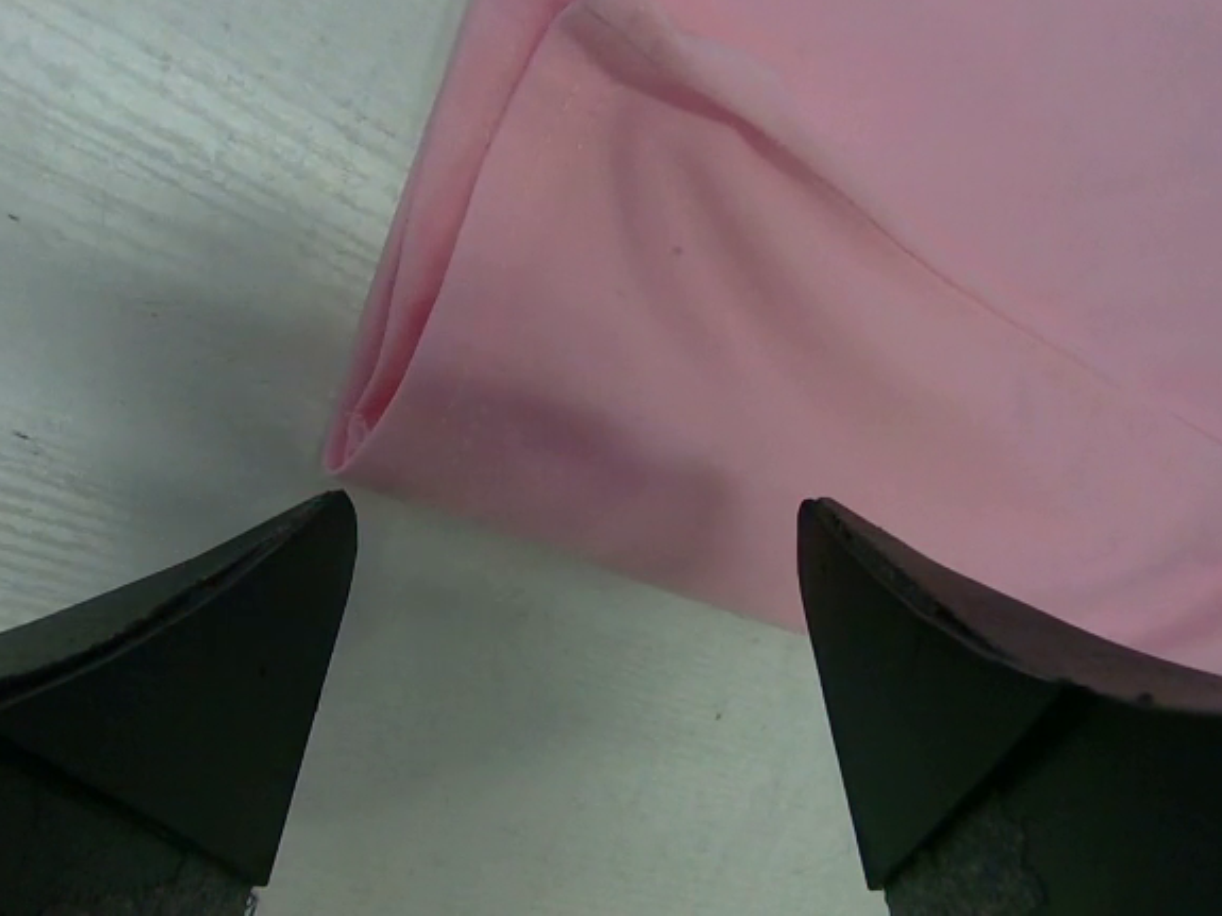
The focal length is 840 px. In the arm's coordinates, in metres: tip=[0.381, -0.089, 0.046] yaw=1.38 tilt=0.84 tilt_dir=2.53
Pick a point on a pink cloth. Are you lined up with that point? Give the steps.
Pink cloth: pixel (876, 202)
Spot straight below the gripper: (526, 480)
Offset right in the picture ≈ 0.086 m
Offset up in the picture ≈ 0.060 m
Picture right, in the arm's axes = (cos(yaw), sin(yaw)) = (cos(1.38), sin(1.38)) = (0.190, 0.982)
Picture up, in the arm's axes = (-sin(yaw), cos(yaw)) = (-0.982, 0.190)
Move = offset right * picture right + offset up * picture up = 0.086 * (0.190, 0.982) + 0.060 * (-0.982, 0.190) = (-0.043, 0.096) m
Goal = tip + move = (0.381, -0.089) + (-0.043, 0.096) = (0.338, 0.007) m
Distance to move = sqrt((-0.043)^2 + 0.096^2) = 0.105 m
Lined up (within 0.02 m)? 0.105 >= 0.02, so no
